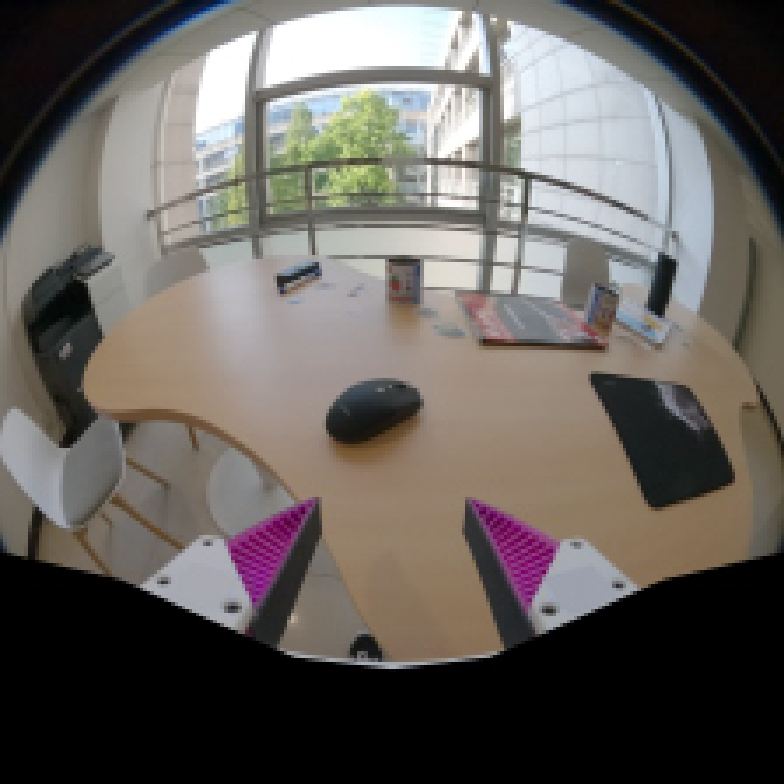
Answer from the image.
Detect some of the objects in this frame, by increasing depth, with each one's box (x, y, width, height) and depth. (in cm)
- black computer mouse: [326, 378, 98, 66]; 31.4 cm
- patterned can: [584, 284, 36, 52]; 51.9 cm
- magazine: [455, 290, 154, 60]; 53.9 cm
- patterned can: [385, 256, 39, 48]; 54.4 cm
- magazine: [616, 301, 56, 45]; 58.9 cm
- white chair: [144, 248, 66, 204]; 111.7 cm
- white chair: [560, 238, 49, 70]; 127.2 cm

